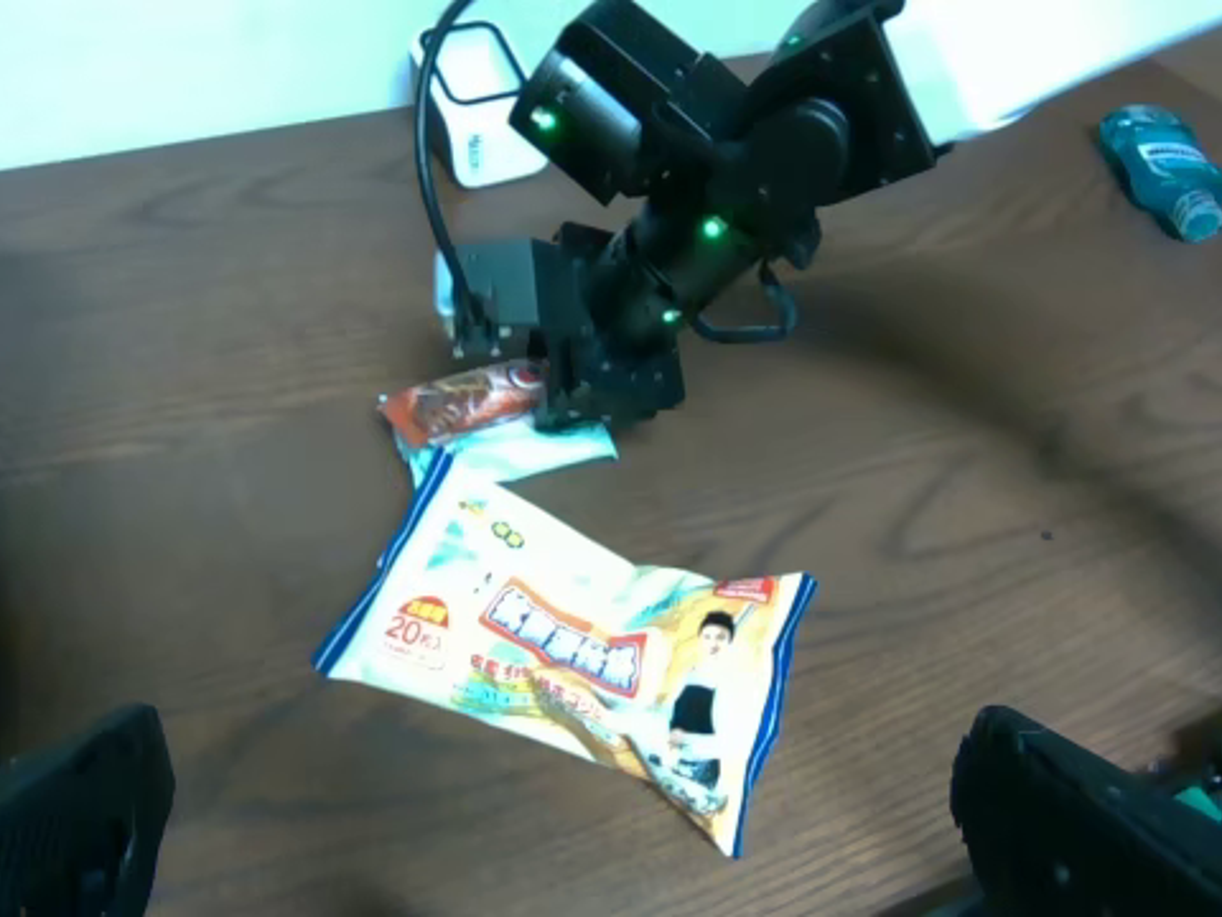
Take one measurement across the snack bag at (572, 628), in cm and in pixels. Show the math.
Physical span ≈ 21.1 cm
Endpoints: (391, 547), (777, 719)
Span in pixels = √((777 - 391)² + (719 - 547)²) = 423 px
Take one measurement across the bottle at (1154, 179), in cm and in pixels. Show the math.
Physical span ≈ 7.1 cm
Endpoints: (1130, 197), (1198, 147)
Span in pixels = √((1198 - 1130)² + (197 - 147)²) = 84 px
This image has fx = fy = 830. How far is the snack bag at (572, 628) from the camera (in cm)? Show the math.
Distance = focal length × physical span / span in pixels = 830 × 21.1 / 423 = 41.4 cm
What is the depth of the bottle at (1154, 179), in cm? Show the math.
Distance = focal length × physical span / span in pixels = 830 × 7.1 / 84 = 70.2 cm
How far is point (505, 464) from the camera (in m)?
0.488
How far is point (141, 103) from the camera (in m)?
0.679
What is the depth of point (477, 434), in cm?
49.4
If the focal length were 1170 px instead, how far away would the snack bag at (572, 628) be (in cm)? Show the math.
Distance = focal length × physical span / span in pixels = 1170 × 21.1 / 423 = 58.4 cm
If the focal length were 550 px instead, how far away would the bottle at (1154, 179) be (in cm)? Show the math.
Distance = focal length × physical span / span in pixels = 550 × 7.1 / 84 = 46.5 cm
